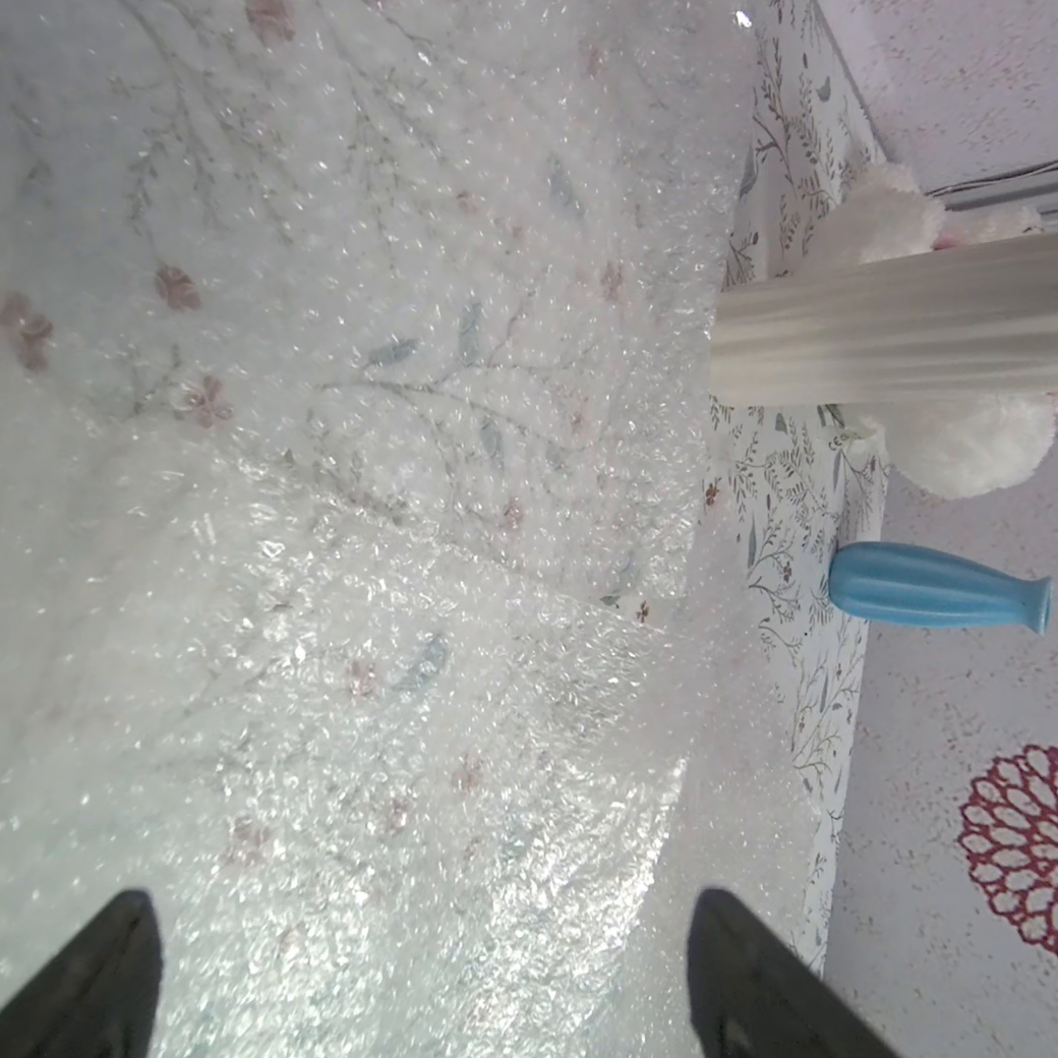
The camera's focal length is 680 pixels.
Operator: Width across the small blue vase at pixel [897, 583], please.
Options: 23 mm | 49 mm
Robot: 49 mm
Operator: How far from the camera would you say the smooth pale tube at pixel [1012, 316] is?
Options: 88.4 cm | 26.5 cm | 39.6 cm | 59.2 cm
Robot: 26.5 cm
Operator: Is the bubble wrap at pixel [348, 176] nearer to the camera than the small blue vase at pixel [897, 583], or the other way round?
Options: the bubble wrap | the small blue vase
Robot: the bubble wrap
